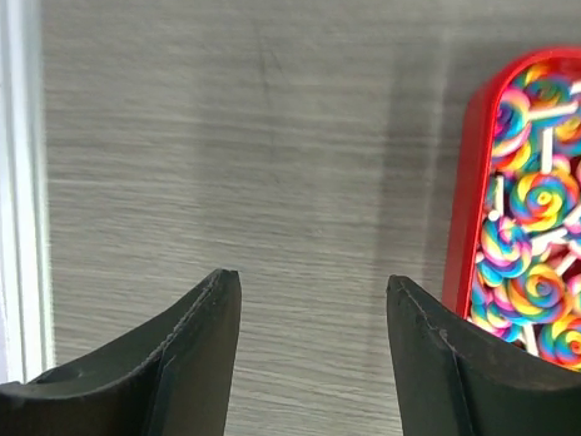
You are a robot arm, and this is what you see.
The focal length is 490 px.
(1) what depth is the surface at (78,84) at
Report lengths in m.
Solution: Somewhere near 0.248 metres.
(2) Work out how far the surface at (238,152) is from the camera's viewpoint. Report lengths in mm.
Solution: Around 234 millimetres.
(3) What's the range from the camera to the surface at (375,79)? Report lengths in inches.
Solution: Its depth is about 8.4 inches.
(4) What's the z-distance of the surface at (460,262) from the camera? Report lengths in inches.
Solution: The camera is 7.5 inches from the surface at (460,262).
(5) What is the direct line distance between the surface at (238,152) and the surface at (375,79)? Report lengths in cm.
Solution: roughly 7.1 centimetres
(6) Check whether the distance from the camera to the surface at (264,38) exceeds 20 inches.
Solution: nope
